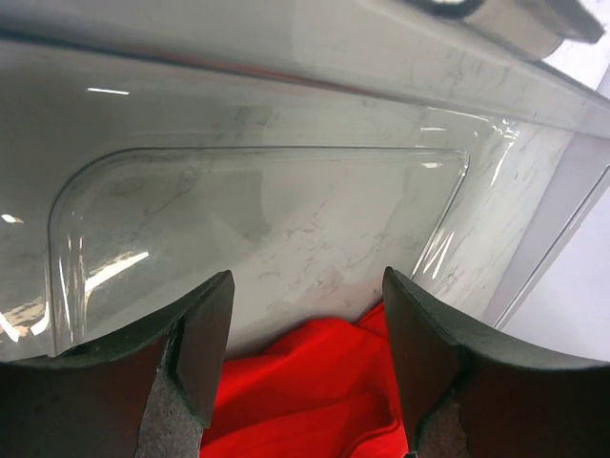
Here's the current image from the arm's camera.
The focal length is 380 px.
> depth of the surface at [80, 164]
117 mm
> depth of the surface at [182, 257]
166 mm
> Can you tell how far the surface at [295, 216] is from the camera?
205 mm
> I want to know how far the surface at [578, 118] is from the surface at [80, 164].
601 mm
